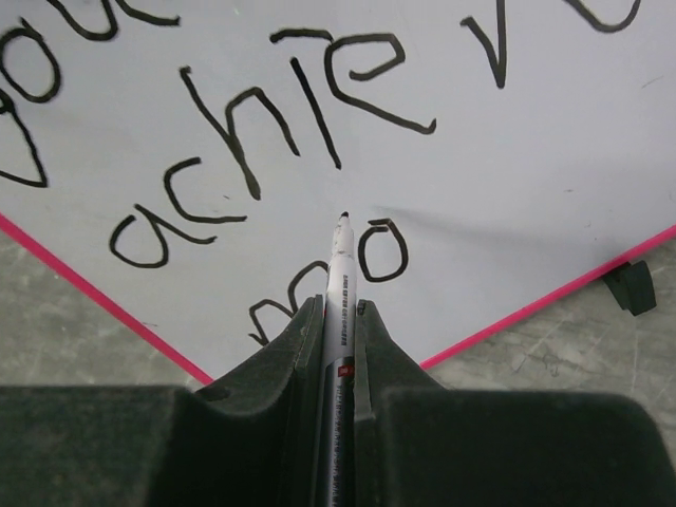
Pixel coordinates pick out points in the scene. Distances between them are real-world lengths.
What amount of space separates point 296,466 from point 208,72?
14.5 centimetres

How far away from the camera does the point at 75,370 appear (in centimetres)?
37.9

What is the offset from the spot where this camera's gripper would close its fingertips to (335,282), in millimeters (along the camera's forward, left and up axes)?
(0, 2, 9)

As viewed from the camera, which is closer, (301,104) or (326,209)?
(301,104)

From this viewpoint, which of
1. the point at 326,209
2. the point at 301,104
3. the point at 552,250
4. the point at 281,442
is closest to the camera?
the point at 281,442

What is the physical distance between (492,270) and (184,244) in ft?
0.50

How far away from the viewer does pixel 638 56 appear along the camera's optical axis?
0.18 m

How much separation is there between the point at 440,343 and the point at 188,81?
0.602 ft

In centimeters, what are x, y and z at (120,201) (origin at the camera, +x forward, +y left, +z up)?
(19.9, 9.2, 2.2)

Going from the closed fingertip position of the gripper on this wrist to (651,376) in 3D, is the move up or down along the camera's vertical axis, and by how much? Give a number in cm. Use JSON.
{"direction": "down", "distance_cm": 5.1}

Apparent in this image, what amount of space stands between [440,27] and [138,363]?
31.9cm

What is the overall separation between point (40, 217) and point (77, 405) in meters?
0.20

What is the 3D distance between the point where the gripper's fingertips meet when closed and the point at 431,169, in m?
0.09

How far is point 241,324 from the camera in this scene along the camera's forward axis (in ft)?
0.79

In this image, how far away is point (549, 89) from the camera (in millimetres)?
185

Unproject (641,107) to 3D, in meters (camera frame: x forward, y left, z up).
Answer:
(0.192, -0.133, 0.064)

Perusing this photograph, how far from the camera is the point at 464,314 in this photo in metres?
0.25

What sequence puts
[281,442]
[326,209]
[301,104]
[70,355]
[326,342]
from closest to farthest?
1. [281,442]
2. [326,342]
3. [301,104]
4. [326,209]
5. [70,355]

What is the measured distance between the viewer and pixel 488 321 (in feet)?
0.83

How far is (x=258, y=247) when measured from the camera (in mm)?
216

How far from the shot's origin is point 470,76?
18.0 cm

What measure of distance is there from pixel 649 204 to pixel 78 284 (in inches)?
10.99

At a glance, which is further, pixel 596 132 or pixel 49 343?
pixel 49 343

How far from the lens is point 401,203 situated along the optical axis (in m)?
0.21

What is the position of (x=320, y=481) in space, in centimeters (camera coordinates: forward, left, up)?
(9.0, 0.3, -4.5)

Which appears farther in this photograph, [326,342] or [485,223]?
[485,223]

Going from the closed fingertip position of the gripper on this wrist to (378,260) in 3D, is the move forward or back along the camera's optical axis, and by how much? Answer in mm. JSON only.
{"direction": "forward", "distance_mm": 75}
